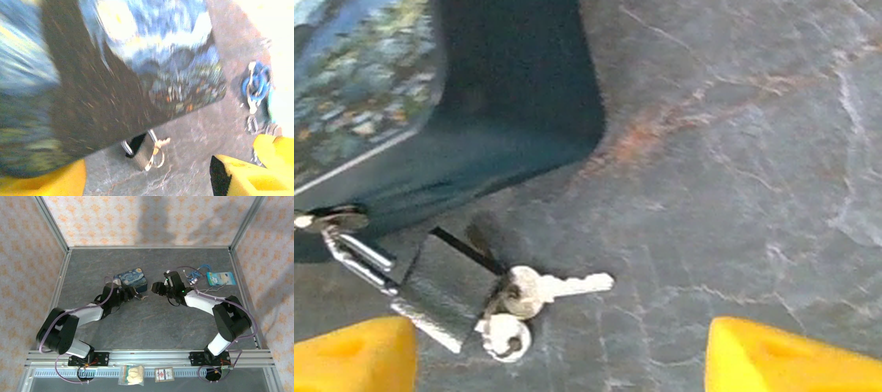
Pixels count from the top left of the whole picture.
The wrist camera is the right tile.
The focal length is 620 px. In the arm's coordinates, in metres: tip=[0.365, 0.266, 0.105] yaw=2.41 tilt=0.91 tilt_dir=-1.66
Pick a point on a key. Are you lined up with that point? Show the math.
Key: pixel (562, 287)
Going straight down, the gripper lands at: (760, 311)
Offset right in the picture: about -0.063 m
Offset up in the picture: about 0.004 m
Picture right, in the arm's axes = (cos(yaw), sin(yaw)) = (cos(2.41), sin(2.41)) = (-0.744, 0.668)
Picture up, in the arm's axes = (-sin(yaw), cos(yaw)) = (-0.668, -0.744)
Move = offset right * picture right + offset up * picture up = -0.063 * (-0.744, 0.668) + 0.004 * (-0.668, -0.744) = (0.044, -0.045) m
Goal = tip + move = (0.365, 0.266) + (0.044, -0.045) = (0.409, 0.221) m
Distance to move = sqrt(0.044^2 + (-0.045)^2) = 0.063 m
Lined up (within 0.02 m)? 0.063 >= 0.02, so no
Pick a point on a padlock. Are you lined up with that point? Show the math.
Padlock: pixel (436, 287)
Going straight down, the gripper lands at: (760, 311)
Offset right in the picture: about -0.099 m
Offset up in the picture: about 0.004 m
Picture right, in the arm's axes = (cos(yaw), sin(yaw)) = (cos(2.41), sin(2.41)) = (-0.744, 0.668)
Picture up, in the arm's axes = (-sin(yaw), cos(yaw)) = (-0.668, -0.744)
Move = offset right * picture right + offset up * picture up = -0.099 * (-0.744, 0.668) + 0.004 * (-0.668, -0.744) = (0.071, -0.069) m
Goal = tip + move = (0.365, 0.266) + (0.071, -0.069) = (0.436, 0.197) m
Distance to move = sqrt(0.071^2 + (-0.069)^2) = 0.099 m
Lined up (within 0.02 m)? 0.099 >= 0.02, so no
